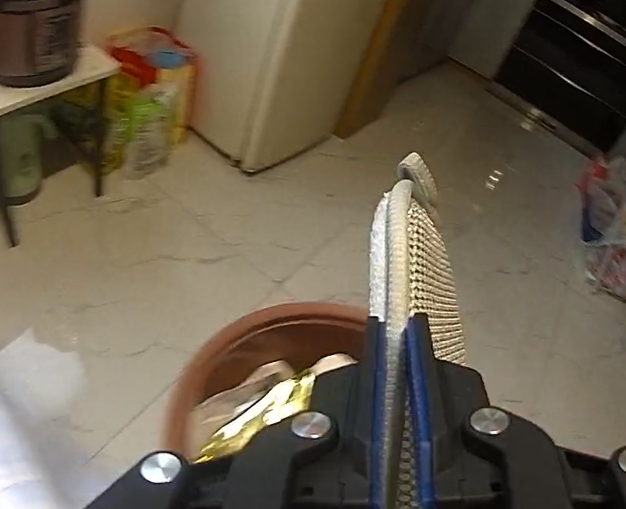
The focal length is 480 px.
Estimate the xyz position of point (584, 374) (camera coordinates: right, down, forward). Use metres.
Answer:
(0.884, 0.422, 1.365)

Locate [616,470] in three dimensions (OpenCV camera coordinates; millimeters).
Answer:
(46, 36, 58)

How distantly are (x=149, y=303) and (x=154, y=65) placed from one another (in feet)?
2.424

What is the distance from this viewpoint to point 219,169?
5.162 ft

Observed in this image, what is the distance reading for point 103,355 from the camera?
3.367 ft

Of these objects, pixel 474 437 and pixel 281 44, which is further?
pixel 281 44

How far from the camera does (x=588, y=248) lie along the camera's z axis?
184.1cm

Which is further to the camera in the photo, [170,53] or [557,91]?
[557,91]

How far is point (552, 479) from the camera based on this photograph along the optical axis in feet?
0.192

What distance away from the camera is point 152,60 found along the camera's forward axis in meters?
1.379

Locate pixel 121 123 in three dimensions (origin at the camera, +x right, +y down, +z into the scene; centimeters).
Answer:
(-57.0, -36.4, 127.6)

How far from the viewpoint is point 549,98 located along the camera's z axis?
102.63 inches

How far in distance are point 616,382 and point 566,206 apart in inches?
40.74

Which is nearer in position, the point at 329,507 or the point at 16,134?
the point at 329,507

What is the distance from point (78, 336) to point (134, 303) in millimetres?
174

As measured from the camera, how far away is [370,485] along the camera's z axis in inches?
2.74

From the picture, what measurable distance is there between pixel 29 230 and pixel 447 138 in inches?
72.19

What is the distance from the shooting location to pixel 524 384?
128.8 cm

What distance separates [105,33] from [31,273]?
81.4cm

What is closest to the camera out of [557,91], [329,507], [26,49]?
[329,507]

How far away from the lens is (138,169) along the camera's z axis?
1.424 metres

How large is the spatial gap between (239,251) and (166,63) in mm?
643

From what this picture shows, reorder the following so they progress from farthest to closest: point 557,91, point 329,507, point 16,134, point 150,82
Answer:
1. point 557,91
2. point 150,82
3. point 16,134
4. point 329,507
